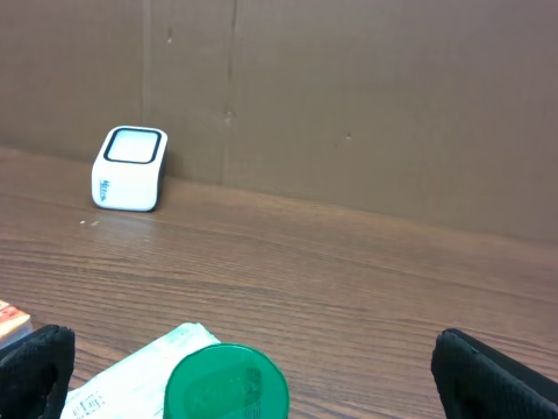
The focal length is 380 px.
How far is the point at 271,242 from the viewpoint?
50.1 cm

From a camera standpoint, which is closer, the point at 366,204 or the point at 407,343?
the point at 407,343

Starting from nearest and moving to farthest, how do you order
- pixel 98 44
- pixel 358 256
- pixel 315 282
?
pixel 315 282 → pixel 358 256 → pixel 98 44

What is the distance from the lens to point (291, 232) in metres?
0.536

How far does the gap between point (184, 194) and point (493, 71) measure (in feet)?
1.577

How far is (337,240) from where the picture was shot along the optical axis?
0.534 metres

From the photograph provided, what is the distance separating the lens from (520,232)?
0.618 m

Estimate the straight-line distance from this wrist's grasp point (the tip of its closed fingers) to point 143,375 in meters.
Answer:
0.209

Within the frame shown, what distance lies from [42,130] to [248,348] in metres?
0.652

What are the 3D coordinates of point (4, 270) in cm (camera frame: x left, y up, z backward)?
(28.6, -6.4, -37.2)

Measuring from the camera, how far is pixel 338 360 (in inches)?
13.26

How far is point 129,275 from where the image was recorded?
39.7cm

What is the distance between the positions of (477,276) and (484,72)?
27.9 centimetres

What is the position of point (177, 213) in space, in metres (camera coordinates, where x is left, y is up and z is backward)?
(0.148, -0.006, -0.539)

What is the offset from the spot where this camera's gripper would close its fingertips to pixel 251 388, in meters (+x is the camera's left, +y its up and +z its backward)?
(0.008, -0.061, -0.106)

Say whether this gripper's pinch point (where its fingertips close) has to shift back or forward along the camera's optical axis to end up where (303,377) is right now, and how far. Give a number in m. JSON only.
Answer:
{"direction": "forward", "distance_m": 0.219}

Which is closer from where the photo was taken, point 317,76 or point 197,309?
point 197,309

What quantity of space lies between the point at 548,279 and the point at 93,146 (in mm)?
734

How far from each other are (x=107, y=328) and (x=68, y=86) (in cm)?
48.5

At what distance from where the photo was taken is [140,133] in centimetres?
56.3

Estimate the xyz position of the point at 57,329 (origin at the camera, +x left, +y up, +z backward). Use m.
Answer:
(0.053, -0.029, -0.086)

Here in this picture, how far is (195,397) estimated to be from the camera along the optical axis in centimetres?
18.9

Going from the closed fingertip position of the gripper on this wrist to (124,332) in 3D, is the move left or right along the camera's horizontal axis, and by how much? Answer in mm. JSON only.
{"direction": "left", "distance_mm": 130}

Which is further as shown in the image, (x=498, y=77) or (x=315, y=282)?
(x=498, y=77)

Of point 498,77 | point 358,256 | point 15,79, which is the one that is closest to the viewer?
point 358,256

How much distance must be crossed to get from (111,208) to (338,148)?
13.97 inches

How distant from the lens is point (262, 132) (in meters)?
0.607
